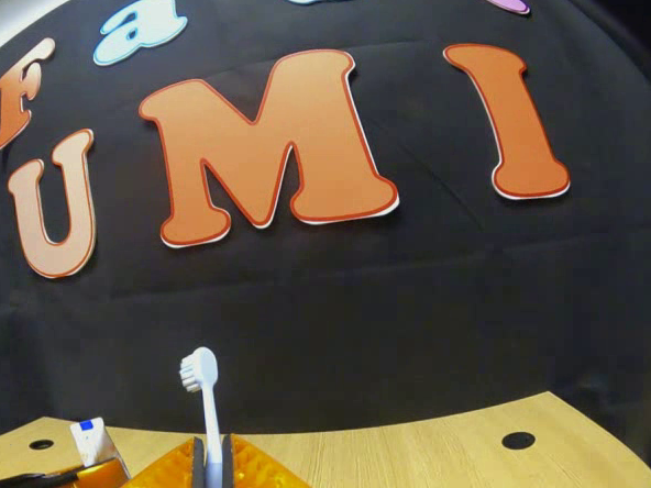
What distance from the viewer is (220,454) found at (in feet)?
0.357

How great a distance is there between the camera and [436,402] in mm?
462

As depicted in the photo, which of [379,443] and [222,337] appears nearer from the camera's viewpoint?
[379,443]

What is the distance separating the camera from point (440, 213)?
45.8cm

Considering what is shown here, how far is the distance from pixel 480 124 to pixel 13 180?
2.950 ft

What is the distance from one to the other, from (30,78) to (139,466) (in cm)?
101.0

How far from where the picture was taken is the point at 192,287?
0.487 m

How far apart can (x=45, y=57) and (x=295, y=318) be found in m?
0.916

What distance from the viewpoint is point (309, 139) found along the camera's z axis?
47.2cm

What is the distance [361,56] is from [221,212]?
35.6cm

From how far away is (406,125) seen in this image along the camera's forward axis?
462 mm

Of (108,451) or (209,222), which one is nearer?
(108,451)

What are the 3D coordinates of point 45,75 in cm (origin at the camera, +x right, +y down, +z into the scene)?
(-60.0, -50.6, 55.1)

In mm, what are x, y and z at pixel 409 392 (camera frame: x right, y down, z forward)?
(138, 233, 464)

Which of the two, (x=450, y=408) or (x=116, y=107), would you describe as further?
(x=116, y=107)

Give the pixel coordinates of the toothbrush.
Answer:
[203, 403]

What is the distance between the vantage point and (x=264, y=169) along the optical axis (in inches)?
18.76

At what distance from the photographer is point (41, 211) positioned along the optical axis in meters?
0.524
